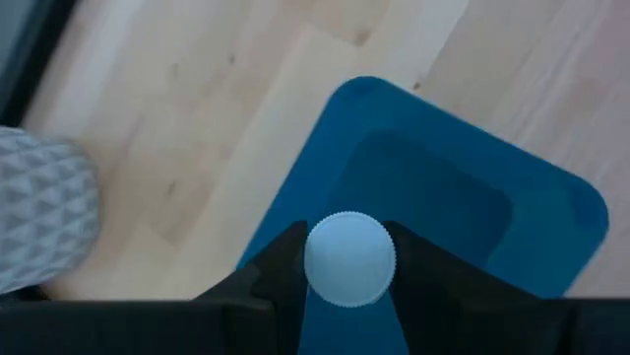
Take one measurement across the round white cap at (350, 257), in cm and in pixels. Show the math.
Actual size ≈ 2.6 cm
Opposite edges: (350, 211), (350, 307)
Size in the image = 307 − 211 = 96 px
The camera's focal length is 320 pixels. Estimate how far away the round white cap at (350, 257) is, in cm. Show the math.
Distance = focal length × actual size / size in the image = 320 × 2.6 / 96 = 8.7 cm
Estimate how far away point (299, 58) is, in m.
0.23
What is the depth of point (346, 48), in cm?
21.9
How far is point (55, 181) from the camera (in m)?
0.23
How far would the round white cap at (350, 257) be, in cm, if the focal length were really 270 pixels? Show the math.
Distance = focal length × actual size / size in the image = 270 × 2.6 / 96 = 7.3 cm
